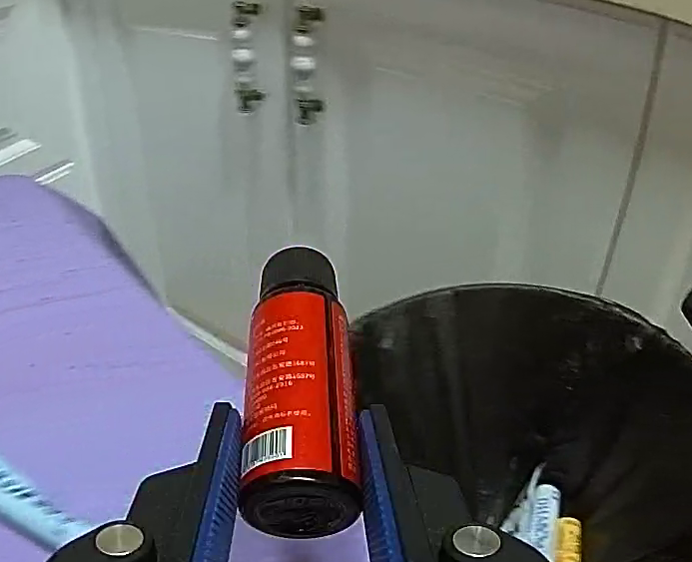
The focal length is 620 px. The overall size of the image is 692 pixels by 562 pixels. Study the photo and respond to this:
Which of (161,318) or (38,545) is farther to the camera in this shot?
(161,318)

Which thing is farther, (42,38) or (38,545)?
(42,38)

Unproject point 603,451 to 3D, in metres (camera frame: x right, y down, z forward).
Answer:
(0.195, 0.127, 0.423)

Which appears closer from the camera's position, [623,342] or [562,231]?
[623,342]

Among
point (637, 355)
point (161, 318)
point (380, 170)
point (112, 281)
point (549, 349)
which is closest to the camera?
point (161, 318)

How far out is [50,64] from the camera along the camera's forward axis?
30.41 inches

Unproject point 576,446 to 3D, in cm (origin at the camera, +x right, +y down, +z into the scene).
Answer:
(17.9, 12.7, 44.1)

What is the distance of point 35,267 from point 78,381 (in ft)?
0.321

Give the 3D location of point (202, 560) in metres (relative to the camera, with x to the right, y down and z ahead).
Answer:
(-0.020, 0.039, 0.078)

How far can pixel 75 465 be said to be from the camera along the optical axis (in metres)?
0.203

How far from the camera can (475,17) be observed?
462 mm

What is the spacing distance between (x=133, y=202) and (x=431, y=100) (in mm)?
542

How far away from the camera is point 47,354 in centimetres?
25.0

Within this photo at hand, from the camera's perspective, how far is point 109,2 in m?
0.695

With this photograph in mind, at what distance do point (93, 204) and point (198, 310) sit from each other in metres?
0.250

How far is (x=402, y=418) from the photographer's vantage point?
0.408m

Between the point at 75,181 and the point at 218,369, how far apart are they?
0.765 metres

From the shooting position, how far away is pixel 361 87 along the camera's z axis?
563 mm

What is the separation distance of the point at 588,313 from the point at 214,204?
20.24 inches

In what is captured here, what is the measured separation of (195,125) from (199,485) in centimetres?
68.2

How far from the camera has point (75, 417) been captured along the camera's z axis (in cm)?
22.2

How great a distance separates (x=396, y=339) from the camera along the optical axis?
15.75 inches

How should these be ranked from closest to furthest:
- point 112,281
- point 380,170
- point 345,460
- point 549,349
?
point 345,460, point 112,281, point 549,349, point 380,170
